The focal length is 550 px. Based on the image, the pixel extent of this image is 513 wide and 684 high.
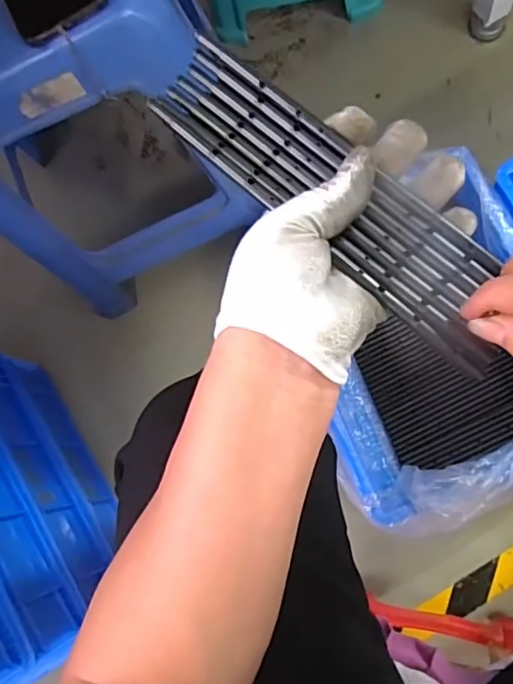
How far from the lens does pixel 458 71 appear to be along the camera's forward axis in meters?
0.852

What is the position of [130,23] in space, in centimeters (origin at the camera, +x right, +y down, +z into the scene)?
(-9.9, -25.8, 47.8)

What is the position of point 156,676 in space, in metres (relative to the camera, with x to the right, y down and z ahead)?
(-0.047, 0.162, 0.262)

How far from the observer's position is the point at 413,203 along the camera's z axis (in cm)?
28.3

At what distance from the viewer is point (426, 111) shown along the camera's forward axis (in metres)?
0.835

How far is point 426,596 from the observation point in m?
0.698

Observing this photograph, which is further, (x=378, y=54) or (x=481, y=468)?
(x=378, y=54)

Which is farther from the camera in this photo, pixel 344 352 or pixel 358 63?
pixel 358 63

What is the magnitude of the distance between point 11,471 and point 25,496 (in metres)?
0.033

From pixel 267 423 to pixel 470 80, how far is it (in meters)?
0.813

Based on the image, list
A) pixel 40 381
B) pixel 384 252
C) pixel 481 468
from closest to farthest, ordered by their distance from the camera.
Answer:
pixel 384 252
pixel 481 468
pixel 40 381

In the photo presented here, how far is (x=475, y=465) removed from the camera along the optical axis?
620 mm

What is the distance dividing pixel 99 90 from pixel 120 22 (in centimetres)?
6.2

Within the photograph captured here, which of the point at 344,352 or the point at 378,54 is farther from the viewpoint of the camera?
the point at 378,54

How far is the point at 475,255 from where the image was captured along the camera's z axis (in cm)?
27.6

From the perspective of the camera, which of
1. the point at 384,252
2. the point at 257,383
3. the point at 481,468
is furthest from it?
the point at 481,468

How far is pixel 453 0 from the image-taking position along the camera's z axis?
91.2 centimetres

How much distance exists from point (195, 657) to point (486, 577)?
0.574 metres

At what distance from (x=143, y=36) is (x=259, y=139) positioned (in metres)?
0.257

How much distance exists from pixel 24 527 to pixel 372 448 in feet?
1.428

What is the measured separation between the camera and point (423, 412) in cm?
74.8

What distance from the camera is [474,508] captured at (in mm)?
616

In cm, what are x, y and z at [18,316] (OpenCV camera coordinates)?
(-38.3, -3.8, 94.9)
